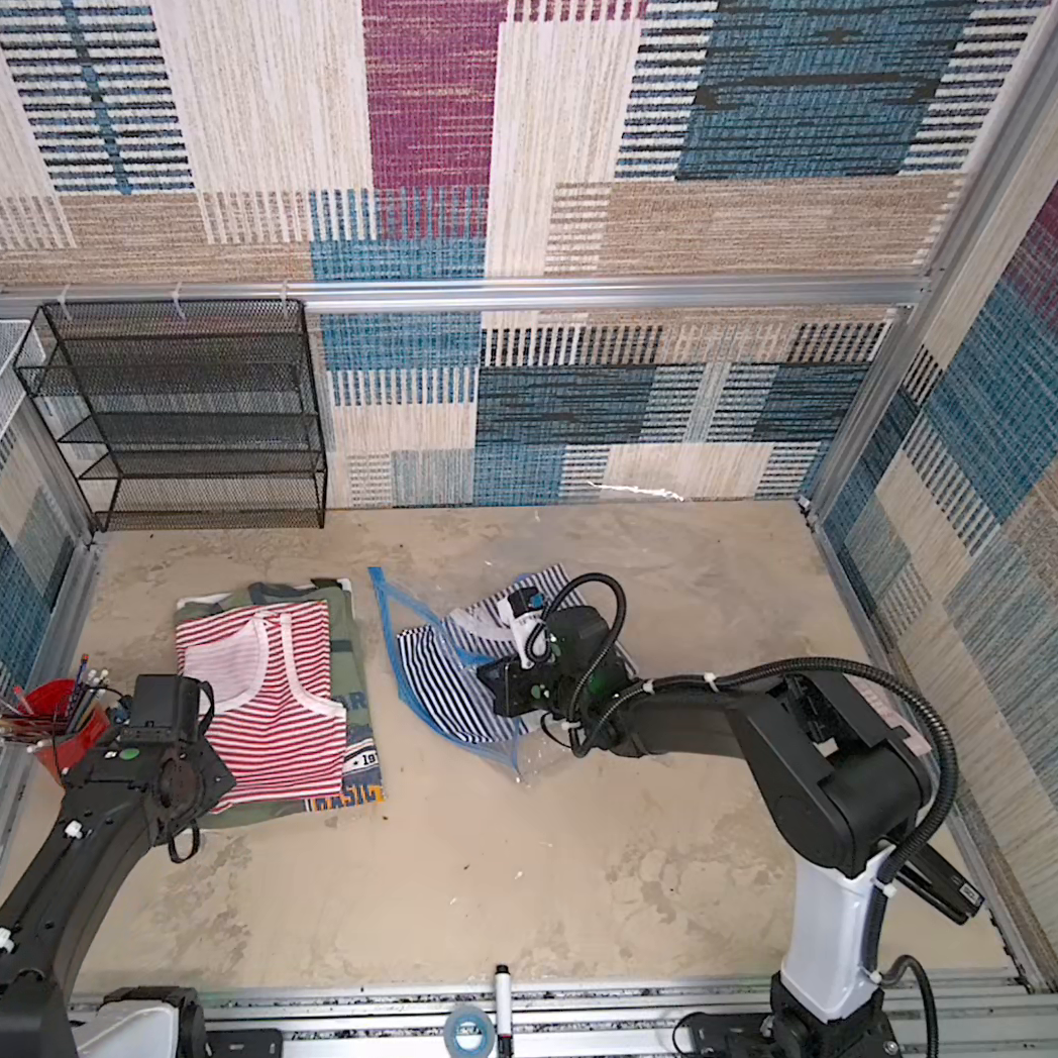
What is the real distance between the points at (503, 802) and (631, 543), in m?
0.478
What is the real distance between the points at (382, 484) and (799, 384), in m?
0.632
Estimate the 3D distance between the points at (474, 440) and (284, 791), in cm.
59.1
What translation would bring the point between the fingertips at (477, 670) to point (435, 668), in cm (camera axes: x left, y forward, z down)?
5.3, 4.4, 0.2
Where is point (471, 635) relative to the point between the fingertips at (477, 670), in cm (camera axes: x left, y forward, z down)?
0.2, 6.9, -4.2
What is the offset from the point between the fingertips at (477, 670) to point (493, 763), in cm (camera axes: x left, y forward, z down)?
-1.5, -6.4, 10.6
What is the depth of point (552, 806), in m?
0.918
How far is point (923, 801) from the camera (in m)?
0.538
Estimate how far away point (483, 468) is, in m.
1.211
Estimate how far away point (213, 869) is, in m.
0.878
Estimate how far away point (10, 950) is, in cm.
44.5
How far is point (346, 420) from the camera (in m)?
1.135
